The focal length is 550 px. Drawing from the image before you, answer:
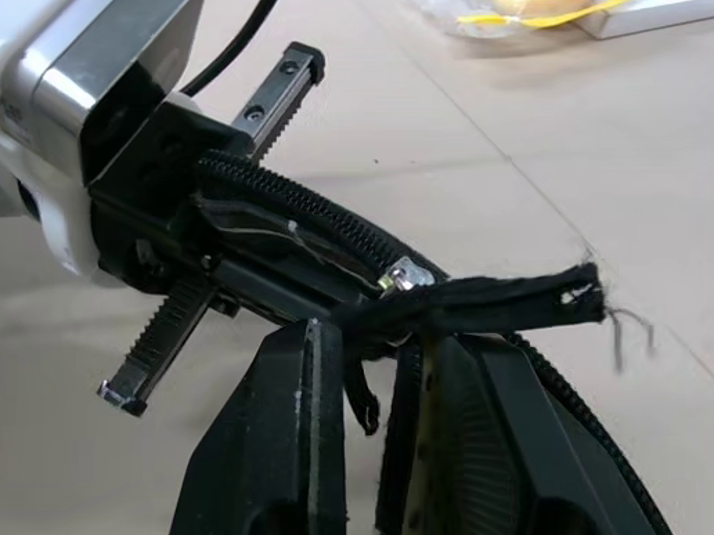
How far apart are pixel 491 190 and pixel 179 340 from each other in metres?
0.253

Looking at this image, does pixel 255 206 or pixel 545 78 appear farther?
pixel 545 78

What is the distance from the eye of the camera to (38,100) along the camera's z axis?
8.9cm

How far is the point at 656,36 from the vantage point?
0.515m

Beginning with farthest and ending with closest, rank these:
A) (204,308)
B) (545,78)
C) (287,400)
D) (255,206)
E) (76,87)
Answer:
(545,78) > (204,308) > (255,206) > (76,87) > (287,400)

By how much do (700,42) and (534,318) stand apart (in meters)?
0.567

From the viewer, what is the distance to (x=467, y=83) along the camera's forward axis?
16.77 inches

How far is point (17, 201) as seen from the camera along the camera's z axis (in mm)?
158

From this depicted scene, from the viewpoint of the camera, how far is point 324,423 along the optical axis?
2.64 inches

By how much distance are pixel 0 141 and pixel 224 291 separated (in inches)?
2.60

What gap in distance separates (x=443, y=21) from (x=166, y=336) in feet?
1.383

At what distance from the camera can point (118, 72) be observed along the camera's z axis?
0.093m

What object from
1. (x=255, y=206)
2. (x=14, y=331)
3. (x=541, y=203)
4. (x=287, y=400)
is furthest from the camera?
(x=541, y=203)

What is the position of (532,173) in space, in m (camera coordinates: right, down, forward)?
(0.115, -0.062, 0.368)

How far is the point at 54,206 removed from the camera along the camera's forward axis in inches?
5.12

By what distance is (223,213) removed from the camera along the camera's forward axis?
0.128 m

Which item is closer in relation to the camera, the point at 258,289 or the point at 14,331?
the point at 258,289

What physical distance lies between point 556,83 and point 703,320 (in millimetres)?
223

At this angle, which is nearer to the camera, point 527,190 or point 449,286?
point 449,286

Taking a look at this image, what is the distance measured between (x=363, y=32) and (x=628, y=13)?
23.4cm

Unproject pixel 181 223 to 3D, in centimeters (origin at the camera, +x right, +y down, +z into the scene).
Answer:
(-4.3, -1.1, 13.2)

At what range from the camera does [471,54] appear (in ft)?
1.485

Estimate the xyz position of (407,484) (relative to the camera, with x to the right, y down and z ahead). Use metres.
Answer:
(0.008, 0.034, 0.085)
